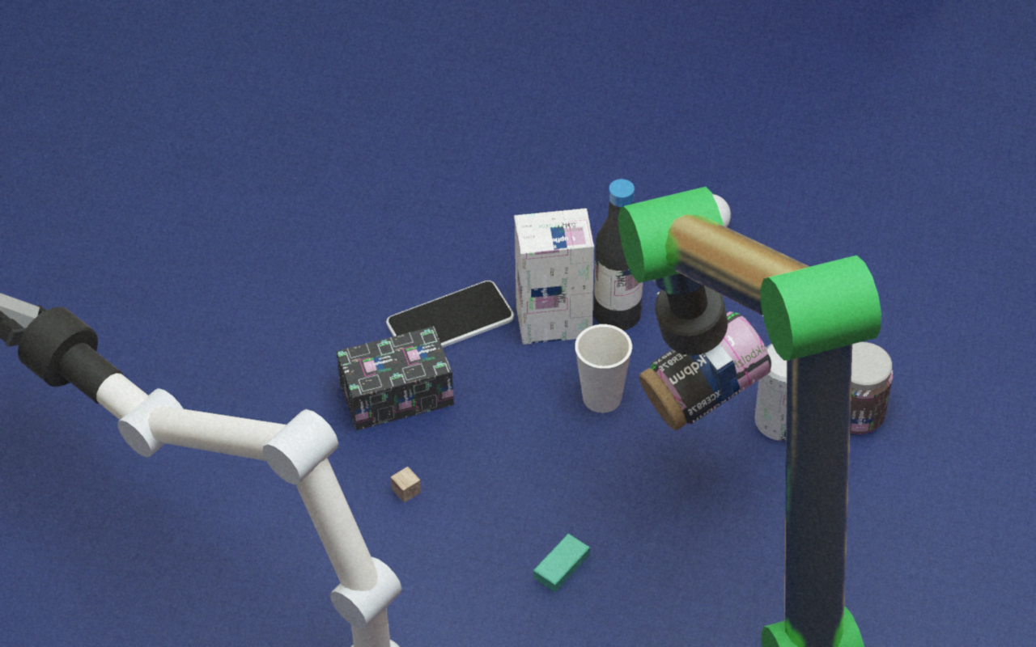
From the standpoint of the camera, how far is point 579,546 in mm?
2600

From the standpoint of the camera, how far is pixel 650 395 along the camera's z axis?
2.52m

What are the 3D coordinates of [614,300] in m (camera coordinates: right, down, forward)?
(0.121, -0.029, 2.790)

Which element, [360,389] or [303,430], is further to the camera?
[360,389]

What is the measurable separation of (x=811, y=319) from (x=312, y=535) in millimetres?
840

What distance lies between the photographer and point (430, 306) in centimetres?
285.4

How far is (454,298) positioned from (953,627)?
76.0 cm

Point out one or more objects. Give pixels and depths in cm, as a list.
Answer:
- jar (869, 386): 265.2 cm

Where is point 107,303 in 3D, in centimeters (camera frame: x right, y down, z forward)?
(-52.9, -2.6, 287.6)

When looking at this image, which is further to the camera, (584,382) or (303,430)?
(584,382)

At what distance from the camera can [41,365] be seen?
2485mm

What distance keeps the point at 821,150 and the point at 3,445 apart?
115.2 cm

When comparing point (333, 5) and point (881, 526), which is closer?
point (881, 526)

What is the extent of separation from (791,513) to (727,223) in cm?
77.5

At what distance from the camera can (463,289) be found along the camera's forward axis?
287.5cm

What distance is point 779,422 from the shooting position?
8.816 feet

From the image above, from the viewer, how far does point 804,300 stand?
6.626 feet

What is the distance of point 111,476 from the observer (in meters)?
2.70
